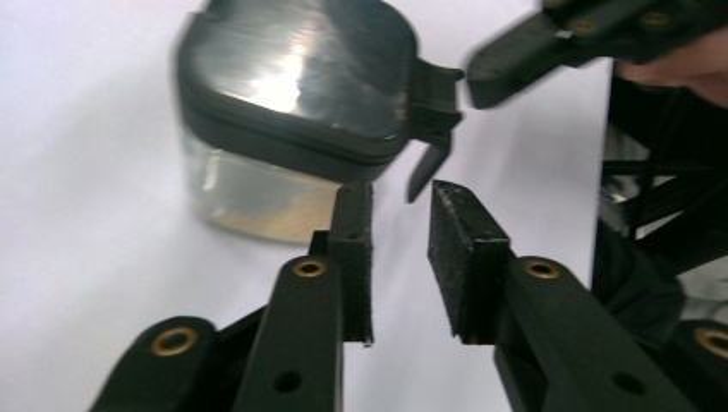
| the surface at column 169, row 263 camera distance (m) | 0.16 |
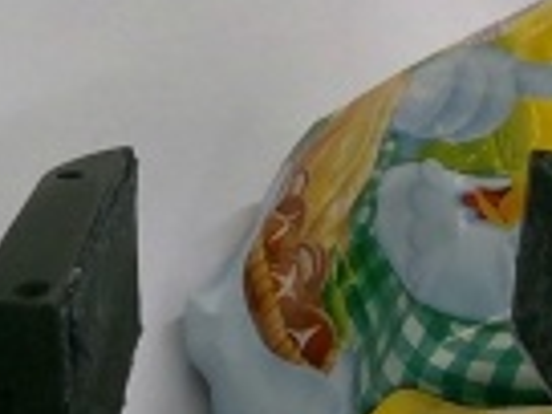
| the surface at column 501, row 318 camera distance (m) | 0.14 |
